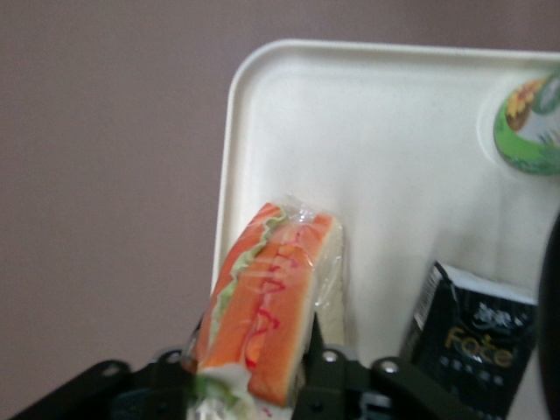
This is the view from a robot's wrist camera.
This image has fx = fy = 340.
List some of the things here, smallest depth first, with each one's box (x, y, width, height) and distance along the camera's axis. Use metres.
- green round container: [494, 73, 66, 102]; 0.153 m
- black tissue packet: [401, 262, 136, 158]; 0.163 m
- white plastic tray: [214, 40, 346, 326]; 0.190 m

